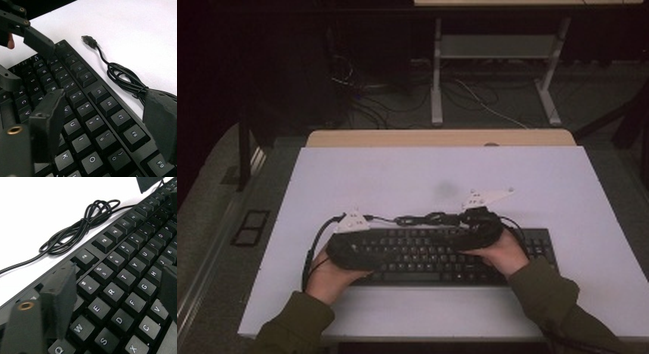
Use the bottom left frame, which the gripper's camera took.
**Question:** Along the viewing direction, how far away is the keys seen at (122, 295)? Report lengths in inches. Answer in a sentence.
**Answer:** Judging by eye, the keys seen at (122, 295) are 5.2 inches from the camera.

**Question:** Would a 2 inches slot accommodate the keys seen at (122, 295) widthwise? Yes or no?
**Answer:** Yes

